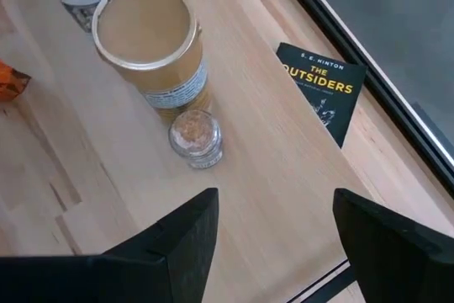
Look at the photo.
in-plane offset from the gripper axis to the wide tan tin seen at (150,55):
left by 3 inches, up by 2 inches
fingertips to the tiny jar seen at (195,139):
4 inches
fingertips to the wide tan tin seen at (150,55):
4 inches
